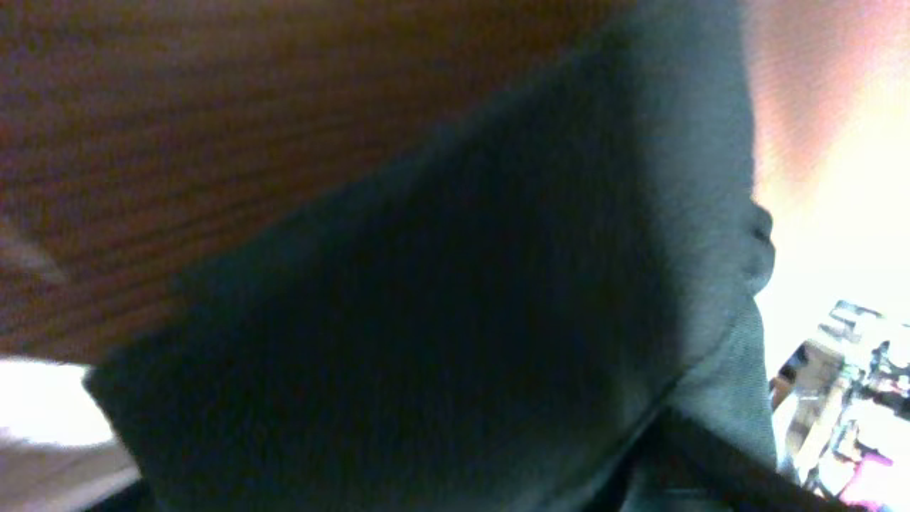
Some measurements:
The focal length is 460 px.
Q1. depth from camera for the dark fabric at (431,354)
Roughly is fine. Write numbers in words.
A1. ninety-one millimetres

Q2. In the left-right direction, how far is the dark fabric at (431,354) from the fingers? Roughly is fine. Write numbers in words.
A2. five millimetres left

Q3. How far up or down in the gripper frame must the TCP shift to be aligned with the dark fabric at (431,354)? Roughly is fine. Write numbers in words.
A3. fifteen millimetres up

